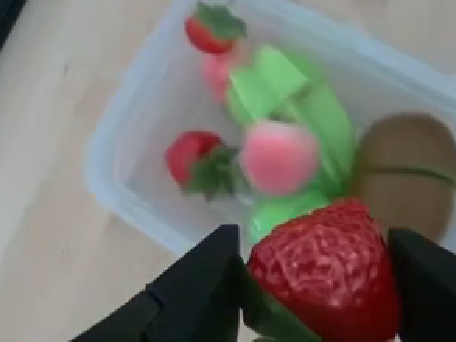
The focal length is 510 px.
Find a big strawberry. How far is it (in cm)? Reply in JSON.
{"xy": [329, 279], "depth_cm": 8.9}
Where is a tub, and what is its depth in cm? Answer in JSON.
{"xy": [125, 139], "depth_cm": 23.8}
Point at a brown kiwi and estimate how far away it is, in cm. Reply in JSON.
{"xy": [408, 176], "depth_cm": 21.0}
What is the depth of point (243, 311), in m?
0.096
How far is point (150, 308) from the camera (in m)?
0.069
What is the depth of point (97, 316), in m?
0.272
